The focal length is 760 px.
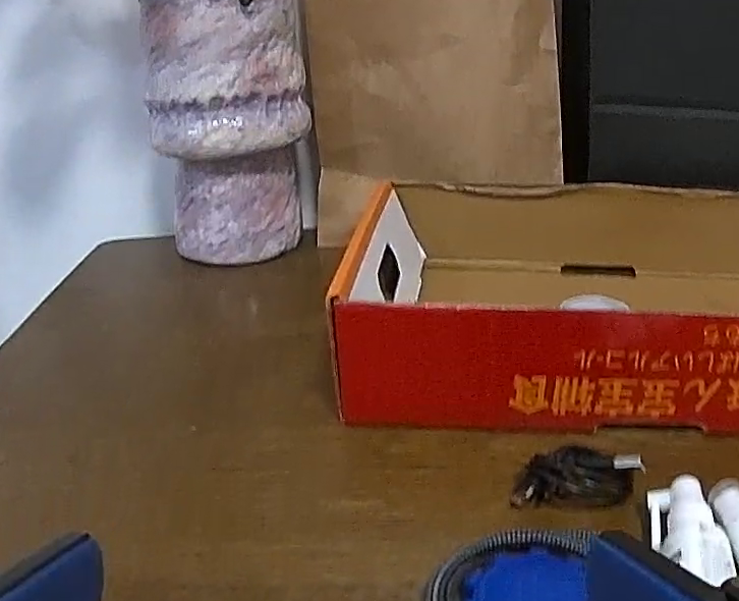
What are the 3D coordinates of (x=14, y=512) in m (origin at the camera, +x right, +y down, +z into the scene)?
(-0.172, 0.101, 0.330)

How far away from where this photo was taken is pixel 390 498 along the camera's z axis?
0.335 m

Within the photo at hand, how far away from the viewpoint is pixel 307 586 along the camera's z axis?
28.5 cm

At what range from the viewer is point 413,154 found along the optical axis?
2.019ft

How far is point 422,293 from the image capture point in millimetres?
540

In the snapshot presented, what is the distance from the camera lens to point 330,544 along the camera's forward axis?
0.308 m

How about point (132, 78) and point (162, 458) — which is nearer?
point (162, 458)

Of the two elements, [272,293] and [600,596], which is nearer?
[600,596]

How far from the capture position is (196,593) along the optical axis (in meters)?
0.283

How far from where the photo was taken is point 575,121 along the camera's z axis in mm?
592

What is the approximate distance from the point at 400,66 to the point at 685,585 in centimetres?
54.5

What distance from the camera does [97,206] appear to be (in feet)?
2.365

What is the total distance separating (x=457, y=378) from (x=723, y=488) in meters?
0.139

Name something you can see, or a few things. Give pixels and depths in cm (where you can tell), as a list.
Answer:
- brown table (188, 446): 37.9 cm
- open red cardboard box (636, 375): 35.3 cm
- black paper bag (718, 29): 52.0 cm
- brown paper bag (433, 59): 58.8 cm
- white spray bottle (692, 523): 26.9 cm
- tangled black cable (575, 477)

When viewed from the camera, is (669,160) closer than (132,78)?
Yes

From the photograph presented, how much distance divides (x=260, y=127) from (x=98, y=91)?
0.714 feet

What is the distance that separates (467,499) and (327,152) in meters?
0.385

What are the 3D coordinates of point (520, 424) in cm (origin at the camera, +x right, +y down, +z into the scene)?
(7.7, 6.2, 37.6)
